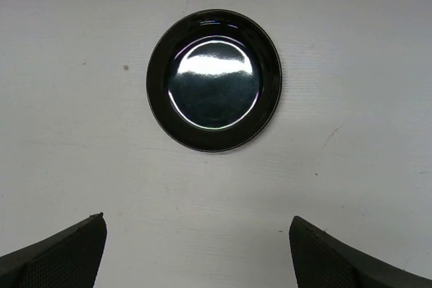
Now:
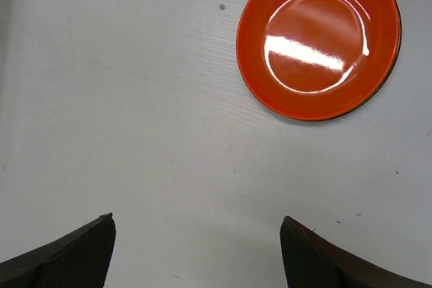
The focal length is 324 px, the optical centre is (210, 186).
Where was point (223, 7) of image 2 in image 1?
[126, 68]
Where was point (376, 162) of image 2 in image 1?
[296, 169]
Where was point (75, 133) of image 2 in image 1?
[26, 209]
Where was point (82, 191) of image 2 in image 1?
hidden
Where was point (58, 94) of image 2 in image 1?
[2, 178]
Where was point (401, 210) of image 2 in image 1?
[330, 207]
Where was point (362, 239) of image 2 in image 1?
hidden
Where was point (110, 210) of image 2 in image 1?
hidden
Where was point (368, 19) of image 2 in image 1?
[250, 53]
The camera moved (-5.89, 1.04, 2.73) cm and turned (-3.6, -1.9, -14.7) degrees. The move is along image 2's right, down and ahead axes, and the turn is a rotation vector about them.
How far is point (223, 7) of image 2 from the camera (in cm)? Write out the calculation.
In image 1: (126, 68)
Lens distortion: small
With the camera's turn undone = (126, 68) rotated by (3.6, 1.9, 14.7) degrees = (171, 29)
Shift in x = 171 - 223 = -52 px
Pixels from centre = 171 - 210 = -39 px
Depth = (focal length * move right - pixels from centre * move ahead) / shift = (324 * (-5.89) - (-39) * 2.73) / (-52) = (-1908.36 - (-106.47)) / (-52) = -1801.89 / (-52) = 34.7 cm
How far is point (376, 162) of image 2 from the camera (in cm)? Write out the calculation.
In image 1: (296, 169)
Lens distortion: small
With the camera's turn undone = (296, 169) rotated by (3.6, 1.9, 14.7) degrees = (312, 173)
Shift in x = 312 - 376 = -64 px
Pixels from centre = 312 - 210 = 102 px
Depth = (focal length * move right - pixels from centre * move ahead) / shift = (324 * (-5.89) - 102 * 2.73) / (-64) = (-1908.36 - 278.46) / (-64) = -2186.82 / (-64) = 34.2 cm
